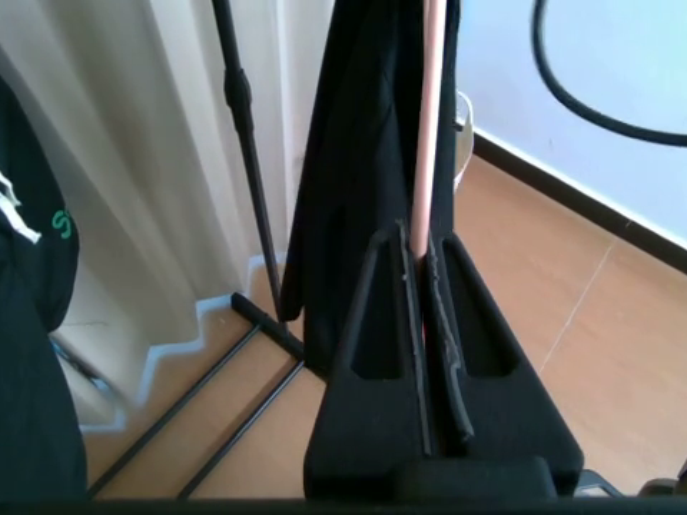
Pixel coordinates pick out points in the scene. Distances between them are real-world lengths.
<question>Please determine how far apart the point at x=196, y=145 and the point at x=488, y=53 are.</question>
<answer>About 101.3 centimetres</answer>
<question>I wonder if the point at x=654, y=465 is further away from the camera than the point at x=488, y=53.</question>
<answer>No</answer>
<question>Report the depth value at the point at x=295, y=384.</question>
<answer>About 123.9 centimetres</answer>
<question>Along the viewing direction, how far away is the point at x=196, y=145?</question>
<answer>About 89.2 centimetres</answer>
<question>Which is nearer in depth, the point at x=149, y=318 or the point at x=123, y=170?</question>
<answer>The point at x=123, y=170</answer>
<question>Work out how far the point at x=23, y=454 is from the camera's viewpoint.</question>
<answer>About 46.5 centimetres</answer>
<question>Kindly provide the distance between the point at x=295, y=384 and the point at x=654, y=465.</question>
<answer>About 92.3 centimetres</answer>
